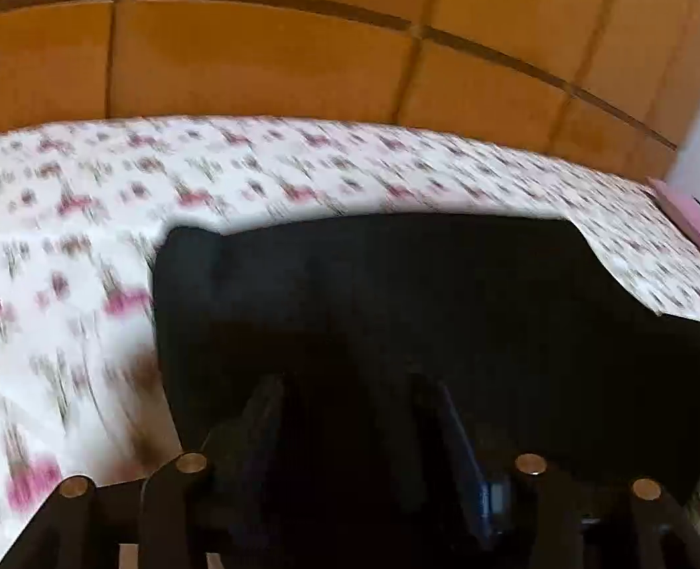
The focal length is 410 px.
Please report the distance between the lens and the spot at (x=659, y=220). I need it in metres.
0.651 m

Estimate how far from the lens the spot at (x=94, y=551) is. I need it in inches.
2.0 in

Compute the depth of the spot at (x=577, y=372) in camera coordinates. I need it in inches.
8.5 in

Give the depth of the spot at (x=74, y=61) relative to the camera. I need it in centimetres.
33.7 cm

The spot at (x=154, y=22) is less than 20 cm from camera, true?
no

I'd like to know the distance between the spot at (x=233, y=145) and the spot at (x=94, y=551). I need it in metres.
0.389 m

